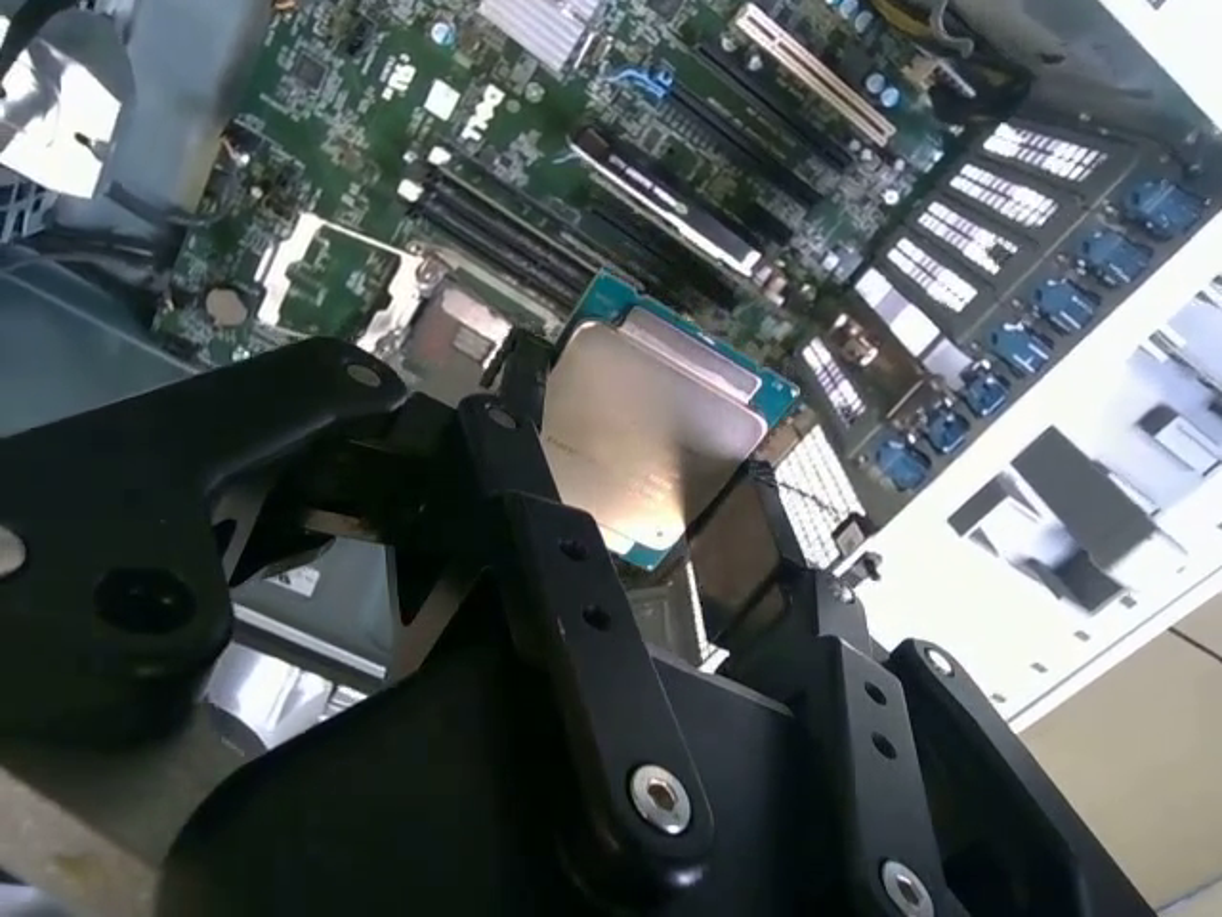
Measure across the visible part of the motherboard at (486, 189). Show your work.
True span ≈ 33.8 cm
Opposite edges: (210, 189), (917, 189)
Span in the image = 917 − 210 = 707 px
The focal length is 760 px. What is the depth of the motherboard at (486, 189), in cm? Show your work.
Distance from the camera = focal length × true span ÷ span in the image = 760 × 33.8 ÷ 707 = 36.3 cm
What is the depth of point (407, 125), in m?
0.34
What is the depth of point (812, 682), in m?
0.10
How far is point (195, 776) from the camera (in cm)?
5.9
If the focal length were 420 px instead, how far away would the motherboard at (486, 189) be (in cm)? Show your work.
Distance from the camera = focal length × true span ÷ span in the image = 420 × 33.8 ÷ 707 = 20.1 cm
